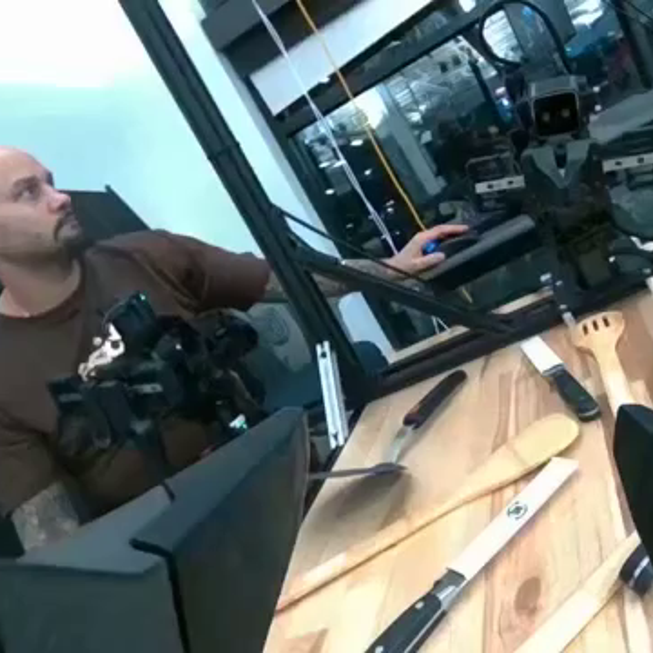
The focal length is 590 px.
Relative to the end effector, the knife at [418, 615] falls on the left.
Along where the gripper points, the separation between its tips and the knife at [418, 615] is 7.3 inches.
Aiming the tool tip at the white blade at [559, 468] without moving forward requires 4.0 inches to the right and 8.3 inches down.
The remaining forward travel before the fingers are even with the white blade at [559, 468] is 11.6 inches.
